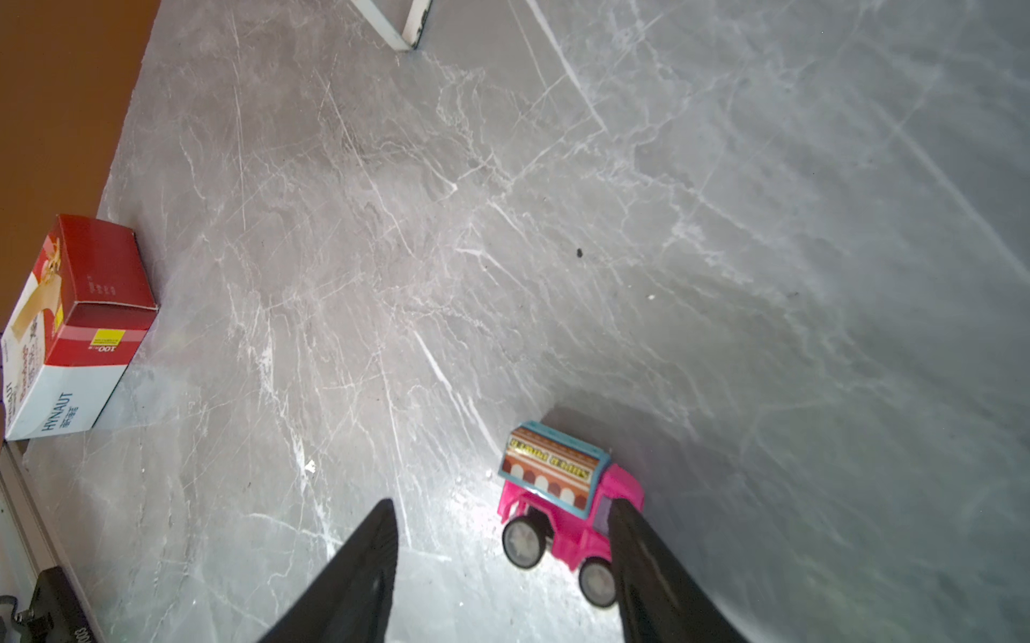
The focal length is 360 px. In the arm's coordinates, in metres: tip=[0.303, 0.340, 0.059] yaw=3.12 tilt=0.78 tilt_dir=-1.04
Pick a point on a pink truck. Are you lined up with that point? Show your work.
Pink truck: at (557, 473)
Where the gripper would land if lowered straight down: (522, 498)
Gap right in the picture ≈ 0.011 m
Gap up in the picture ≈ 0.008 m
Picture right, in the arm's axes = (cos(yaw), sin(yaw)) = (cos(3.12), sin(3.12)) = (-1.000, 0.022)
Picture up, in the arm's axes = (-sin(yaw), cos(yaw)) = (-0.022, -1.000)
Move = gap right * picture right + gap up * picture up = 0.011 * (-1.000, 0.022) + 0.008 * (-0.022, -1.000) = (-0.011, -0.008) m
Target = tip + move = (0.303, 0.340) + (-0.011, -0.008) = (0.292, 0.332) m
Length of the move = sqrt((-0.011)^2 + (-0.008)^2) = 0.014 m
Lined up (within 0.02 m)? 0.014 < 0.02, so yes
